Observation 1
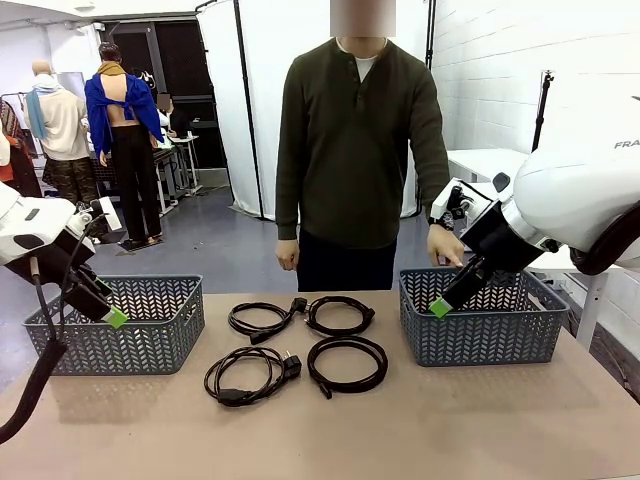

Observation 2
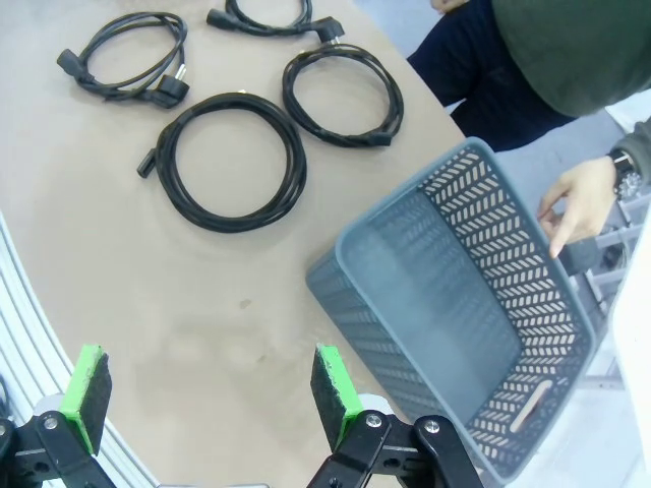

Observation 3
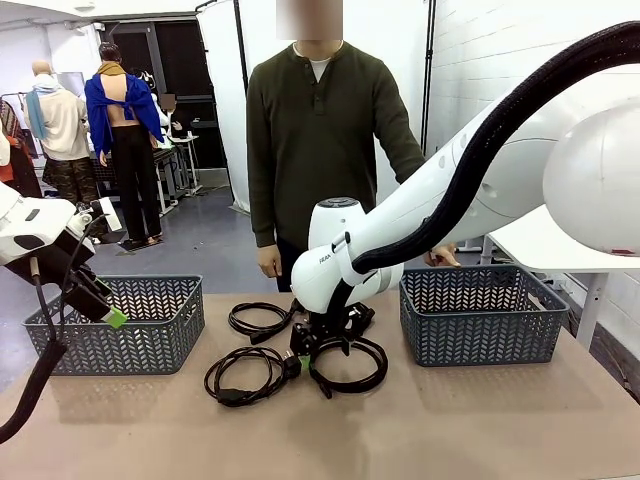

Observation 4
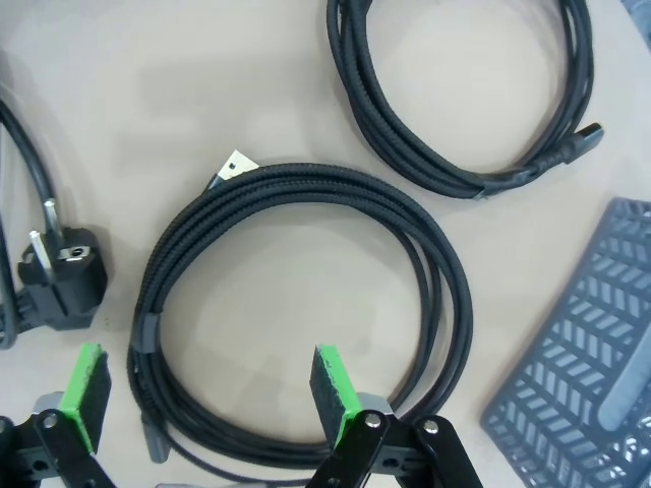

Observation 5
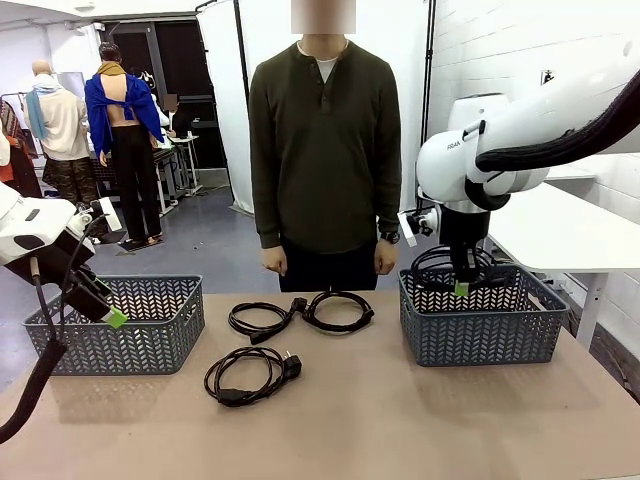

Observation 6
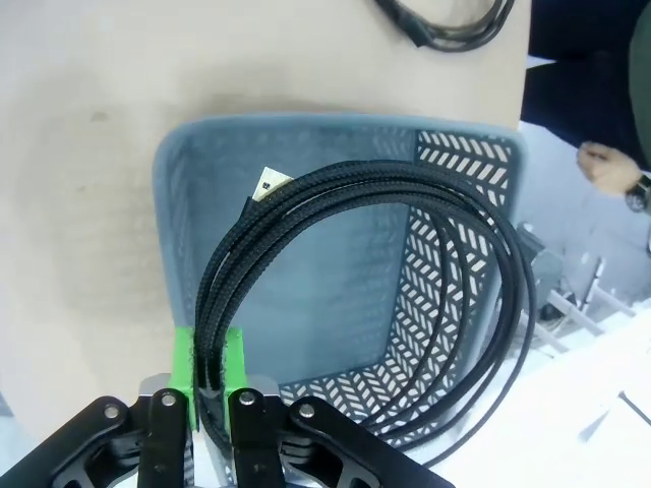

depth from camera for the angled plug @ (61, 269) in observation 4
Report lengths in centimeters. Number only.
11.6

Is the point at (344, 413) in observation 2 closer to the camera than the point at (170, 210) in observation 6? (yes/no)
yes

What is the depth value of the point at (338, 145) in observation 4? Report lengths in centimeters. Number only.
15.4

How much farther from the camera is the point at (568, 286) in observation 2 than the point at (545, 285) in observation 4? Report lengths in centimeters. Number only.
15.9

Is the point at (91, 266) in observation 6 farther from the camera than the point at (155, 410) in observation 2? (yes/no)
no

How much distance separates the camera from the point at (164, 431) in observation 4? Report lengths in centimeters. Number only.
16.6

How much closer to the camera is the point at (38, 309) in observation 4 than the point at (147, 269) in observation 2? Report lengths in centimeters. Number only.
23.2

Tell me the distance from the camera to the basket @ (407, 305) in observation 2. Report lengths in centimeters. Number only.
42.5

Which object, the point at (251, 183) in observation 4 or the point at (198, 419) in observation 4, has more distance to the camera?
point at (198, 419) in observation 4

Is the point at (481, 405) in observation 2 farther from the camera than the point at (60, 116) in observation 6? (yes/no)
yes

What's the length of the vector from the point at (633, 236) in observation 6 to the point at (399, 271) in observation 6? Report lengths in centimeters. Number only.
254.9

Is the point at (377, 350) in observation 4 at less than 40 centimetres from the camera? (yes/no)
yes

